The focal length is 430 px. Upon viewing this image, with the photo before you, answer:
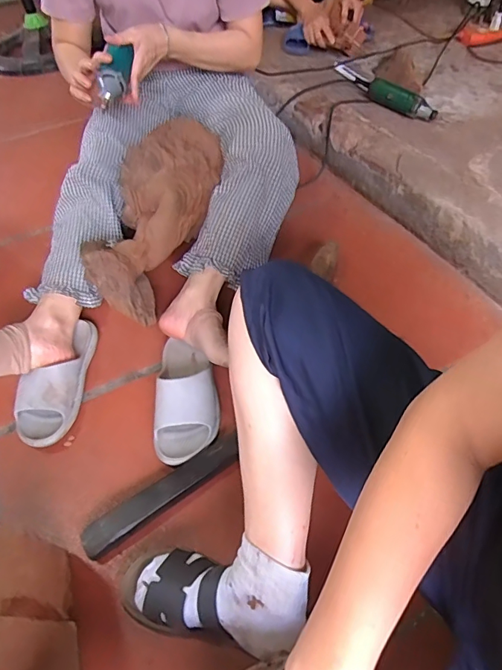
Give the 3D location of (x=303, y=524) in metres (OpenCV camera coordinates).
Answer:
(0.059, 0.212, 0.482)

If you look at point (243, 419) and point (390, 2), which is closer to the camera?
point (243, 419)

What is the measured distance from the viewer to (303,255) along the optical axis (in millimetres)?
965

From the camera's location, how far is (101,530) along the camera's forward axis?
60.6cm

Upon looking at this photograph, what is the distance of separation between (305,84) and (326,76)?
0.226ft

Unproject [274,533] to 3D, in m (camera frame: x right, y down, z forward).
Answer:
(0.026, 0.219, 0.477)

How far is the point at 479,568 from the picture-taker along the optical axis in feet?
1.173

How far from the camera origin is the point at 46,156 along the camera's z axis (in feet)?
4.238

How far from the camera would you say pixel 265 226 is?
86.5 cm

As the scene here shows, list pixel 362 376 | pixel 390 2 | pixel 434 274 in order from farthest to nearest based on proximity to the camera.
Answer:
pixel 390 2 > pixel 434 274 > pixel 362 376

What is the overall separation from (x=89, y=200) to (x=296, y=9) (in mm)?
1112

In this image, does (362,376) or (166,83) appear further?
(166,83)

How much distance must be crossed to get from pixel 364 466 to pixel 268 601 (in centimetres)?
18.4

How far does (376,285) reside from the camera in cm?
90.0

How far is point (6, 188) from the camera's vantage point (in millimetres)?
1236

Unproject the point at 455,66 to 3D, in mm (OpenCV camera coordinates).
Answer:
(640, -840, 1350)

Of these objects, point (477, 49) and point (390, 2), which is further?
point (390, 2)

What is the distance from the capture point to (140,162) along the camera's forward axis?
82.8 centimetres

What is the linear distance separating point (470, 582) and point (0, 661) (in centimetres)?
44.3

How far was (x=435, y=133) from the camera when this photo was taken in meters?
1.107

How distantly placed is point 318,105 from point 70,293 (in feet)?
2.728

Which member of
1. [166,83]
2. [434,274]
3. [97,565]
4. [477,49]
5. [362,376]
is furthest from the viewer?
[477,49]

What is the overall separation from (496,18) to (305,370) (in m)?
1.598
